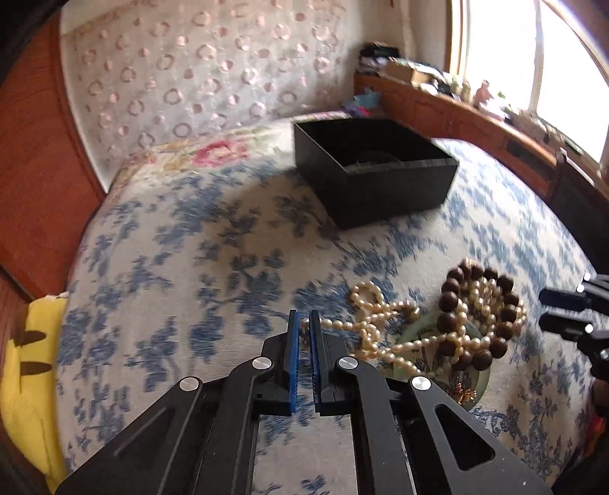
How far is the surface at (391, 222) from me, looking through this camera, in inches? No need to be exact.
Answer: approximately 8 in
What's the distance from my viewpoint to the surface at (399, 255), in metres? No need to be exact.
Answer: approximately 0.17 m
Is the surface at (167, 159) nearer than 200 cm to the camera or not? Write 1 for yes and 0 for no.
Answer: 1
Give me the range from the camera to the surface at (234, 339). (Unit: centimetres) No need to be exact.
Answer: approximately 14 cm
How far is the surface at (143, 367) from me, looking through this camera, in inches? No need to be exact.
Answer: approximately 5 in
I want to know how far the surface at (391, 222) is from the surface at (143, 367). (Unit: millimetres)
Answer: approximately 229 mm
